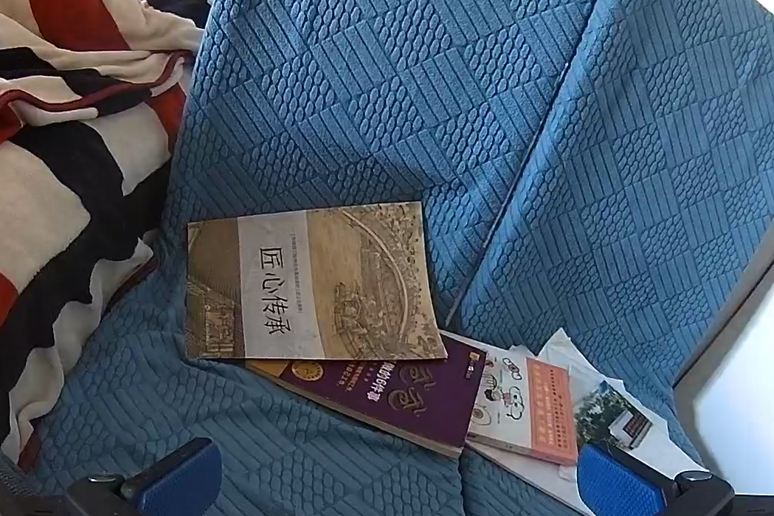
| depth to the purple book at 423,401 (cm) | 55.2 |
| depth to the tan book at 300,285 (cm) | 58.8 |
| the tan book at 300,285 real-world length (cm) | 26.3 |
